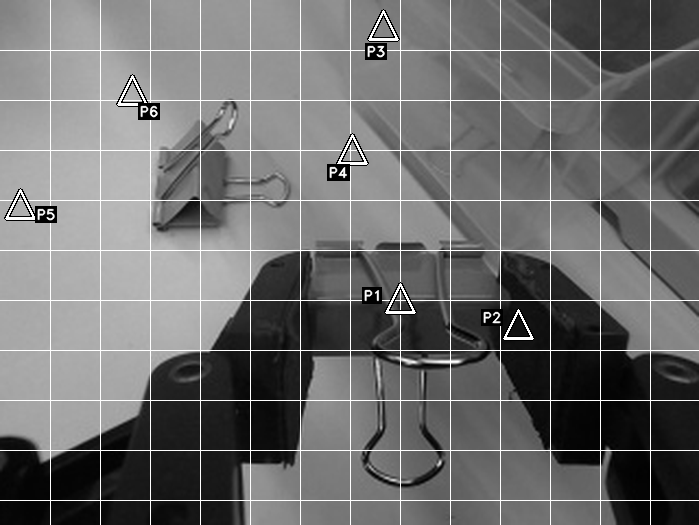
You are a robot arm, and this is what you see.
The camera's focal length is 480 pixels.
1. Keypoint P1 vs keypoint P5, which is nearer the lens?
keypoint P1
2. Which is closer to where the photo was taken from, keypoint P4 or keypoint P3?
keypoint P3
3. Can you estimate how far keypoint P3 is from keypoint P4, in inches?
2.6 inches
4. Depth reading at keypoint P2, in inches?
3.5 inches
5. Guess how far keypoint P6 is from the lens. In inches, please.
9.4 inches
